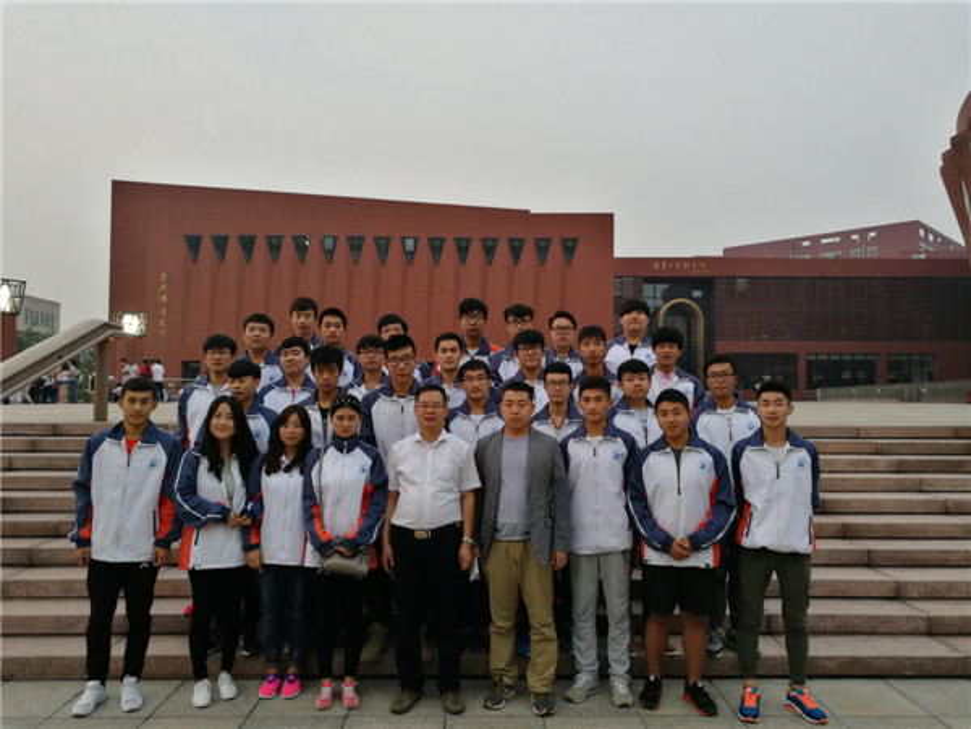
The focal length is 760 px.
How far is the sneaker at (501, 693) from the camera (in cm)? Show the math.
Edge pixels: (500, 677), (486, 709)
Physical size across the view: about 19.1 cm
Size in the image = sqrt((500 - 486)^2 + (709 - 677)^2) = 35 px
Distance = focal length * physical size / size in the image = 760 * 19.1 / 35 = 414.7 cm
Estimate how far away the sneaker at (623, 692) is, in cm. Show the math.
Edge pixels: (622, 681), (622, 708)
Physical size across the view: about 15.1 cm
Size in the image = 708 - 681 = 27 px
Distance = focal length * physical size / size in the image = 760 * 15.1 / 27 = 425.0 cm
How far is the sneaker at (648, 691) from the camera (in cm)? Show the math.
Edge pixels: (650, 676), (650, 710)
Physical size across the view: about 18.3 cm
Size in the image = 710 - 676 = 34 px
Distance = focal length * physical size / size in the image = 760 * 18.3 / 34 = 409.1 cm
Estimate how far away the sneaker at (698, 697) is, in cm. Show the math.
Edge pixels: (688, 683), (712, 717)
Physical size across the view: about 22.6 cm
Size in the image = sqrt((712 - 688)^2 + (717 - 683)^2) = 42 px
Distance = focal length * physical size / size in the image = 760 * 22.6 / 42 = 409.0 cm
